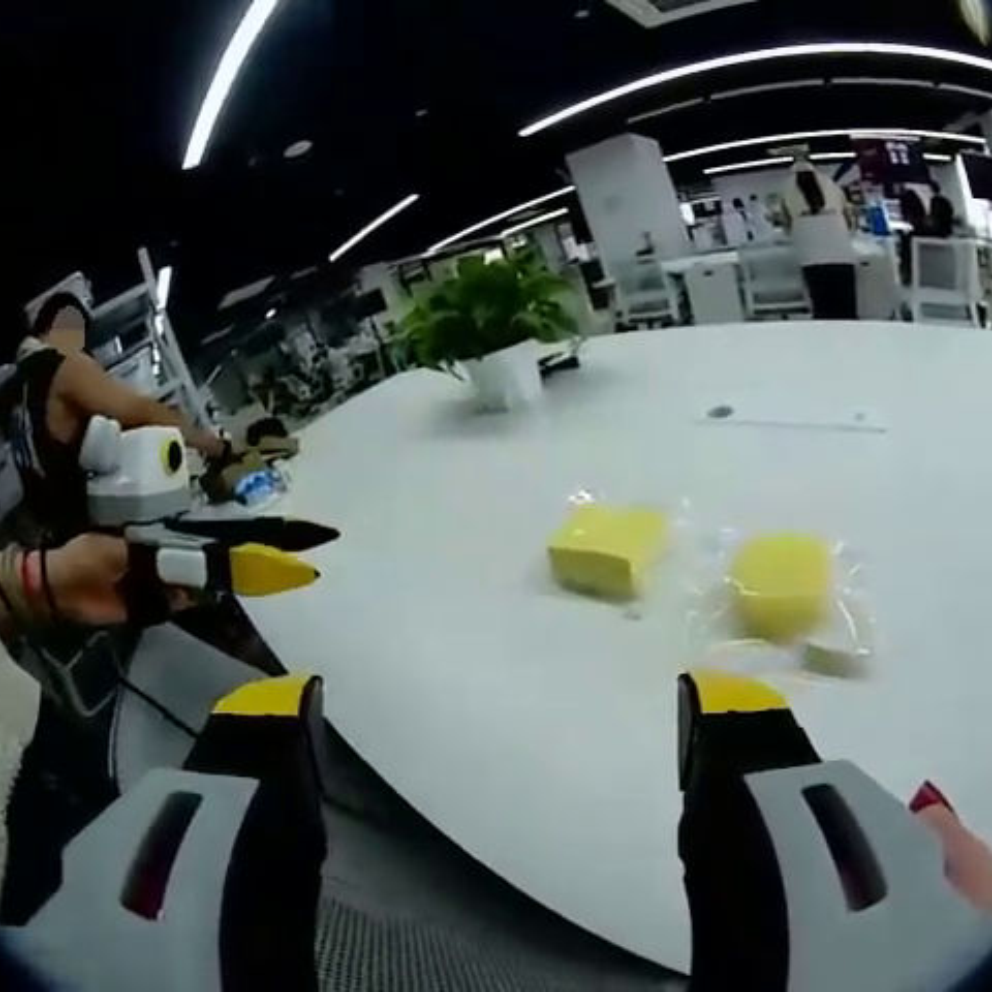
Query: Quick check: the square block seen at (610, 548) wider than 130 mm?
[1] No
[2] Yes
Result: [1] No
Query: How far away does the rounder block seen at (788, 583) sit from the point where this was shot?
[1] 245 mm
[2] 345 mm
[3] 173 mm
Result: [1] 245 mm
Query: Which object, the thin strip or the square block seen at (610, 548), has more distance to the camera?
[1] the square block
[2] the thin strip
Result: [2] the thin strip
